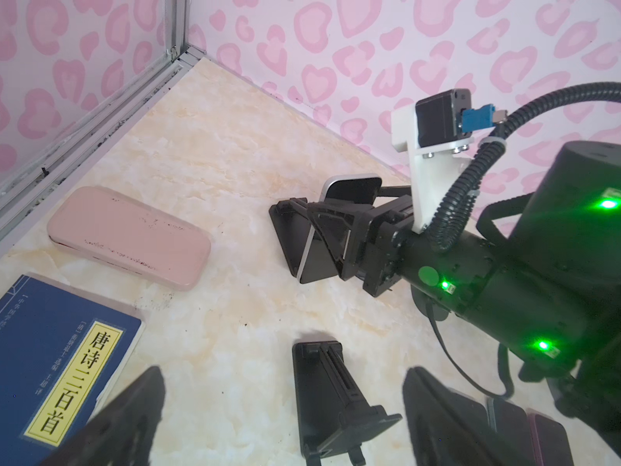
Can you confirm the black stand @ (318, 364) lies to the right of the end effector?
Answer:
Yes.
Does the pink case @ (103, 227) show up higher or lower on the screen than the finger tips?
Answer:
Higher.
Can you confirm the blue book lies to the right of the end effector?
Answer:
No.
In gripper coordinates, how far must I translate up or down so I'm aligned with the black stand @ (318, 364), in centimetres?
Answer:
Down by 20.0 centimetres.
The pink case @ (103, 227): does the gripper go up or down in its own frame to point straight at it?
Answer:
Down.
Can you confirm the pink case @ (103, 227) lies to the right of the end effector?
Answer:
No.
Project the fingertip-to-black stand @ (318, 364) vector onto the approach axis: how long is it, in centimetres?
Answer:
16.3 centimetres.
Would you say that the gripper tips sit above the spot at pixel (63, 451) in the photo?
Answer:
Yes.
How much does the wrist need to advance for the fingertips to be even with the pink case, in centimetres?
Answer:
20.3 centimetres.
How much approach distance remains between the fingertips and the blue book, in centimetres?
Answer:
8.8 centimetres.
